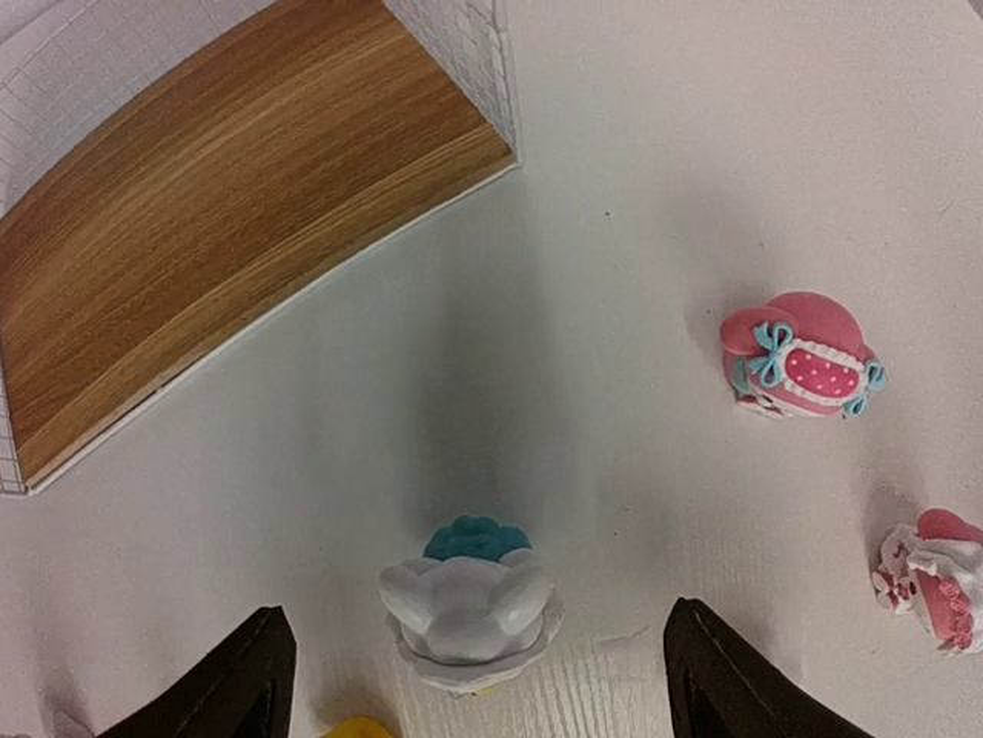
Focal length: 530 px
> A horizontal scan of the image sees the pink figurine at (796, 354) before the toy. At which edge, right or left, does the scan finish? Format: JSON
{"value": "left"}
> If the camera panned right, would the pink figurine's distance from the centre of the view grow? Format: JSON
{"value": "no"}
